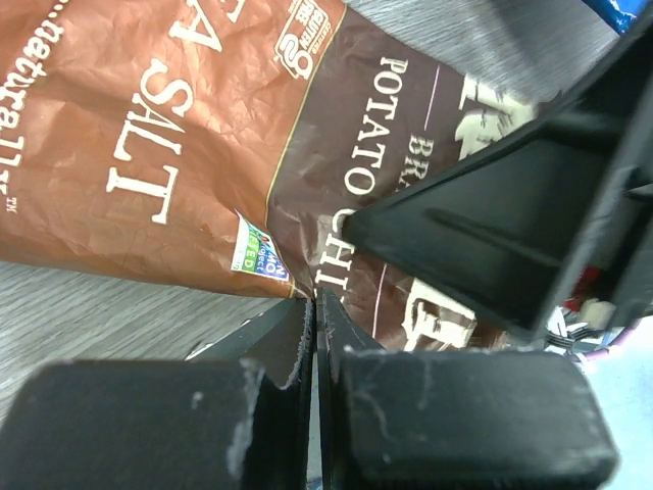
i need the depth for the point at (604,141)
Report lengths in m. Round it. Around 0.11m.
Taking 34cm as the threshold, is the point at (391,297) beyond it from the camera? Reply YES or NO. NO
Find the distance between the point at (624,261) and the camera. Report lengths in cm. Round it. Depth: 13cm.
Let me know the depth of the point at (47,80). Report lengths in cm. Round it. The camera is 12cm from the point at (47,80).
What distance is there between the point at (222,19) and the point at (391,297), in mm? I'd say 124mm.
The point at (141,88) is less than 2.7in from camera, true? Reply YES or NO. NO
